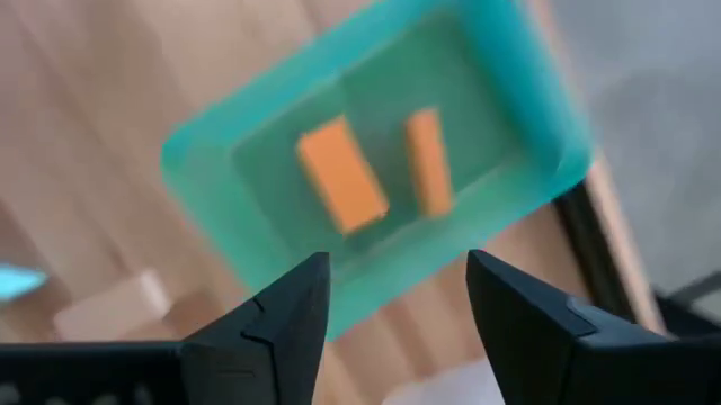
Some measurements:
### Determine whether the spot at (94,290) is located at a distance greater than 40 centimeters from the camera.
nope

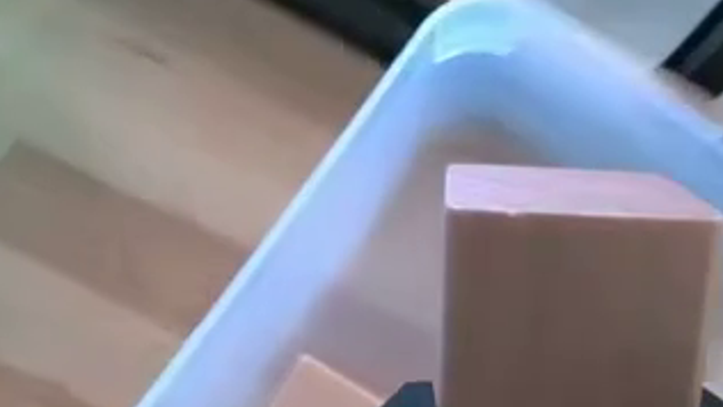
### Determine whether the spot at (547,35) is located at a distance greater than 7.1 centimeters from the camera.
yep

